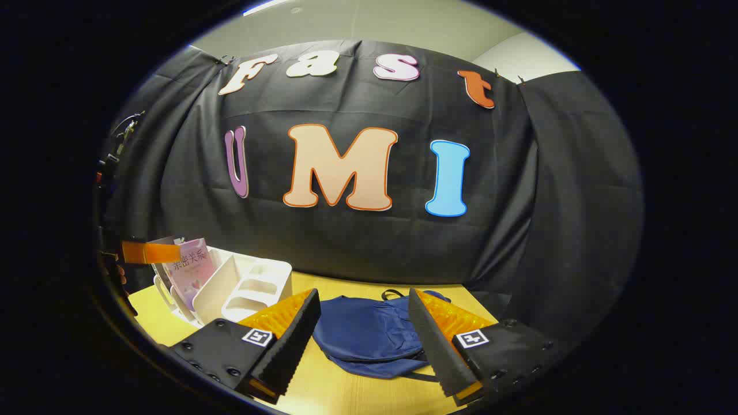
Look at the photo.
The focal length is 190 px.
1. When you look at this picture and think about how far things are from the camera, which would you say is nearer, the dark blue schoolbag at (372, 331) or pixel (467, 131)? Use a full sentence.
Out of the dark blue schoolbag at (372, 331) and pixel (467, 131), closest to the camera is the dark blue schoolbag at (372, 331).
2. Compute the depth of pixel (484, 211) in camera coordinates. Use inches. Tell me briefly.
In camera coordinates, pixel (484, 211) has a depth of 24.3 in.
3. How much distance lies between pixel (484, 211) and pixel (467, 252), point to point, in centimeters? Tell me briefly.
The Euclidean distance from pixel (484, 211) to pixel (467, 252) measures 19.4 cm.
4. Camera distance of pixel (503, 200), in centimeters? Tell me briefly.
The camera sees pixel (503, 200) at a depth of 61.3 cm.
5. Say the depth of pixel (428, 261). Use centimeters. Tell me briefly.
The z-distance from the camera to pixel (428, 261) is 64.3 cm.
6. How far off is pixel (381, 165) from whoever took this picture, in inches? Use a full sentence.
Seen from the camera, pixel (381, 165) lies at a depth of 22.7 in.
